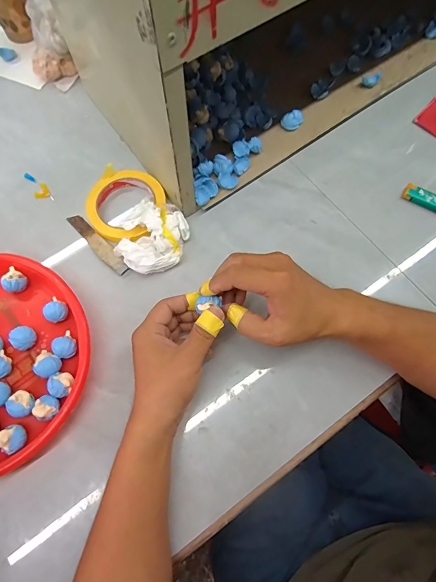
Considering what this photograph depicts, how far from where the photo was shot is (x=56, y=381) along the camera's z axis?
0.384 metres

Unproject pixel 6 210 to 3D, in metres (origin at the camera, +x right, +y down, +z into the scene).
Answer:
(-0.293, -0.111, 0.489)

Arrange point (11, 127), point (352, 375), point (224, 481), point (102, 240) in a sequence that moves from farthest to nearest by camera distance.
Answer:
point (11, 127)
point (102, 240)
point (352, 375)
point (224, 481)

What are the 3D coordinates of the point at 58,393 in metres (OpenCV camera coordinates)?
(-0.176, 0.113, 0.384)

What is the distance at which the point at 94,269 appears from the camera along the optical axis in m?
0.457

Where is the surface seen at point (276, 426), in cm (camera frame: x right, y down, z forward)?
(6.5, 15.1, 39.4)

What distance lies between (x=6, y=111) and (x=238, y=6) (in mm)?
439

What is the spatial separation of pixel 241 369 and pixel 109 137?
0.391m

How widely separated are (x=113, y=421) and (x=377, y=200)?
445mm

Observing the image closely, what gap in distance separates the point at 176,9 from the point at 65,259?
305 millimetres

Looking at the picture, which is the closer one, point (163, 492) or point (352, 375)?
point (163, 492)

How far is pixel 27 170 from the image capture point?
1.686 ft

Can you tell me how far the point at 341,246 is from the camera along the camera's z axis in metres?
0.468

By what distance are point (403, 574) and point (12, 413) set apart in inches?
17.18

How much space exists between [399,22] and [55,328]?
68.9 cm

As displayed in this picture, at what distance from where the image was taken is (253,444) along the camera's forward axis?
1.261 ft

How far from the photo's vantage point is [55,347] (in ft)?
1.309

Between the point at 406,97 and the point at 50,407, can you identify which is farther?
the point at 406,97

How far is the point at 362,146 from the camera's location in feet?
1.704

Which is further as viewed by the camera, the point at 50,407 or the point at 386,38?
the point at 386,38

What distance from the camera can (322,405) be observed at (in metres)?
0.405

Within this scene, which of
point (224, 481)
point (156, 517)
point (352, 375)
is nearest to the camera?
point (156, 517)

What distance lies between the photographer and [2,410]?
38.0 centimetres
